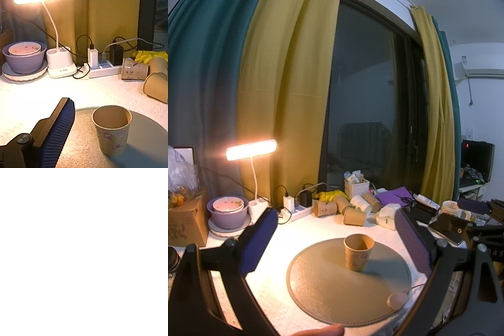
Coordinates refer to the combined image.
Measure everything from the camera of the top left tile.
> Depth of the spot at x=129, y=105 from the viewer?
About 51.4 cm.
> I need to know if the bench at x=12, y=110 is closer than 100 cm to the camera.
Yes.
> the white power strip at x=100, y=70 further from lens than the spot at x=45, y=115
Yes.
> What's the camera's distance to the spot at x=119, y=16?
About 64.0 cm.
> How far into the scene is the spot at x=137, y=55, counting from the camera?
About 67.6 cm.
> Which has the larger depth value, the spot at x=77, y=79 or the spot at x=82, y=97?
The spot at x=77, y=79.
